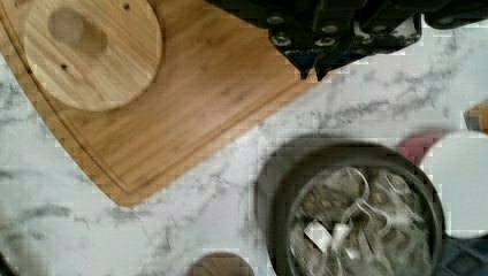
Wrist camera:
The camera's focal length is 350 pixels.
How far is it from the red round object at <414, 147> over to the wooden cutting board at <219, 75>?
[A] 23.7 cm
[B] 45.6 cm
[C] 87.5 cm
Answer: A
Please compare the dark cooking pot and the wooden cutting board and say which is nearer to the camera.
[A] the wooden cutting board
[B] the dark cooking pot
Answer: B
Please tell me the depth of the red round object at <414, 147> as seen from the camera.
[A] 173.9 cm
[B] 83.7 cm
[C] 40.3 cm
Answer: C
